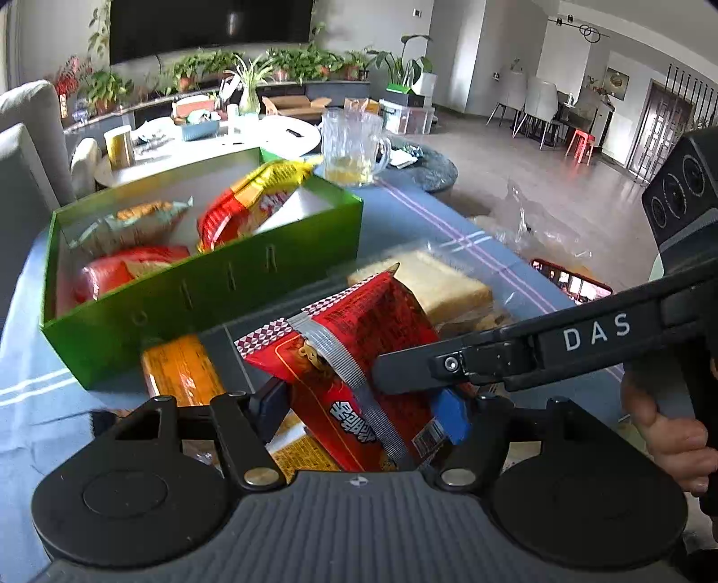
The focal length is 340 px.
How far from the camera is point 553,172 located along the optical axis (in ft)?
9.253

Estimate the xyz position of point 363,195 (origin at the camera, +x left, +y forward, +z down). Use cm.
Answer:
(-0.6, 45.1, -14.5)

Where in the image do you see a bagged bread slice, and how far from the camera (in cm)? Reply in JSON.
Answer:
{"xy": [440, 287], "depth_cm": 22.7}

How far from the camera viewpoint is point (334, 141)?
422 mm

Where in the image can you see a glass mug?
(352, 152)

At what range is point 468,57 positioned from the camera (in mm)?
3280

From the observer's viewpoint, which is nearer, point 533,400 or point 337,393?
point 337,393

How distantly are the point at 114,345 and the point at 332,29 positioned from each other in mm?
3128

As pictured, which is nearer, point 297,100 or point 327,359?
point 327,359

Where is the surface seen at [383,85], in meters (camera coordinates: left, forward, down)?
(-0.234, 2.691, -2.017)

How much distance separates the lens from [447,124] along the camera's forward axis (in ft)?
11.188

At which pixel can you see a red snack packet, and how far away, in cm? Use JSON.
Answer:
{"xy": [359, 358], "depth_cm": 13.8}

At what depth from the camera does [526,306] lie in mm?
308

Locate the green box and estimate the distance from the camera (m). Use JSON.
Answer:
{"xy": [202, 287], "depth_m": 0.223}

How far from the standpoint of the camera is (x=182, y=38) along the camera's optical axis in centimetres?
159.4

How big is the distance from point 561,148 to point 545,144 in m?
0.416

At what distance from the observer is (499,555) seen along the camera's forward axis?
0.038 metres

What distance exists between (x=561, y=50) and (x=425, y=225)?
5.914 metres

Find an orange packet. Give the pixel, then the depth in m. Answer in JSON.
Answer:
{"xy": [179, 372], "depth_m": 0.177}

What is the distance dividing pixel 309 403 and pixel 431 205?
1.239 feet

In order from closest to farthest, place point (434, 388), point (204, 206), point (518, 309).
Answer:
point (434, 388) < point (518, 309) < point (204, 206)

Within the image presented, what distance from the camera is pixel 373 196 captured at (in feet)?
1.479
